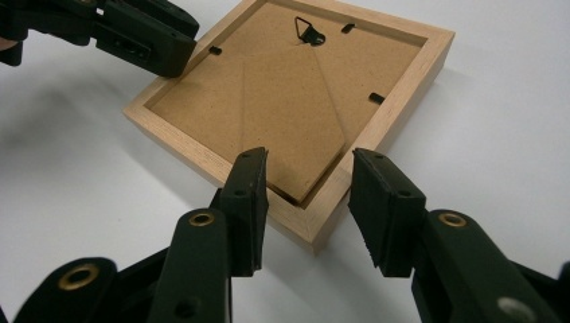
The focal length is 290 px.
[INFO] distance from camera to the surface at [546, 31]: 0.165 m.
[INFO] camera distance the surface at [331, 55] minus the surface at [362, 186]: 0.066 m.
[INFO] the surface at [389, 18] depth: 0.148 m.
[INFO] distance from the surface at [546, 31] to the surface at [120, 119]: 0.261 m.
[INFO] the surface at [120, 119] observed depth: 0.190 m.
